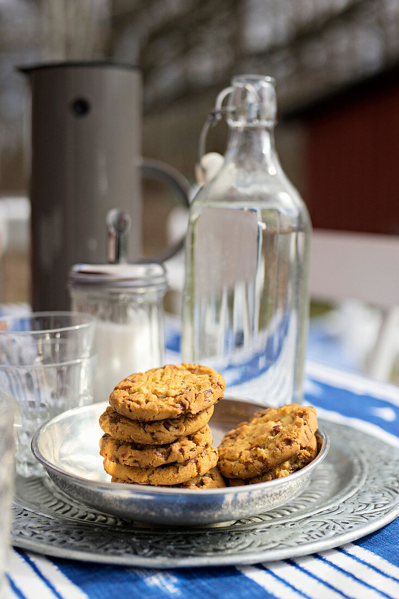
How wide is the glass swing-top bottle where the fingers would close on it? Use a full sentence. Edge to edge, the glass swing-top bottle spans 102mm.
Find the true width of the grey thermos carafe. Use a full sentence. In reality, the grey thermos carafe is 155mm wide.
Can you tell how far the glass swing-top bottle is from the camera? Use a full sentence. The glass swing-top bottle lies at roughly 744mm from the camera.
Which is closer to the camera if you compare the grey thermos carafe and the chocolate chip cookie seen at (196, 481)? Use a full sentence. Of the two, the grey thermos carafe and the chocolate chip cookie seen at (196, 481), the one nearest the camera is the chocolate chip cookie.
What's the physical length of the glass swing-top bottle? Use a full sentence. In real life, the glass swing-top bottle is about 269mm long.
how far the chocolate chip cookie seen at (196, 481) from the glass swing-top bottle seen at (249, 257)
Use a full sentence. From the chocolate chip cookie seen at (196, 481) to the glass swing-top bottle seen at (249, 257) it is 234mm.
